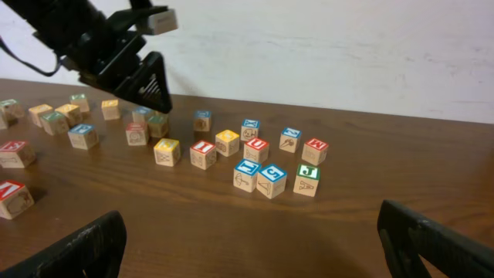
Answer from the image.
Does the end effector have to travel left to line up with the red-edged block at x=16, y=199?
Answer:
Yes.
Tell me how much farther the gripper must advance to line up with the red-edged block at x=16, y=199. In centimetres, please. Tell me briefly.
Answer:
About 16.2 centimeters.
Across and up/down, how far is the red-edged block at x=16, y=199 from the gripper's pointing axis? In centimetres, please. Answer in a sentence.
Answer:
Move 26.9 centimeters to the left and 11.6 centimeters down.
